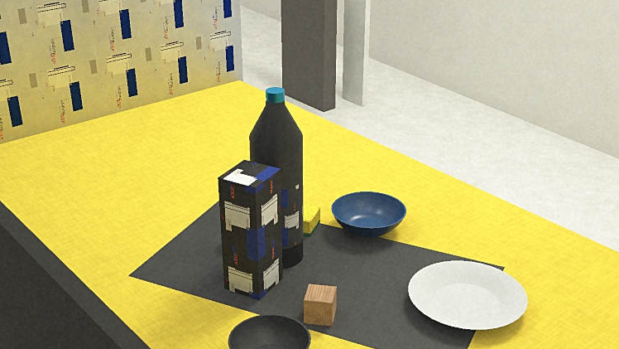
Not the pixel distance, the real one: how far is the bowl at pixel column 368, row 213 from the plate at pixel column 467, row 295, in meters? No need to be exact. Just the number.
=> 0.3
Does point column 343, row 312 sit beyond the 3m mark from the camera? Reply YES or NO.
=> NO
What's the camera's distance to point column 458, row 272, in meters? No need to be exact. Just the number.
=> 1.3
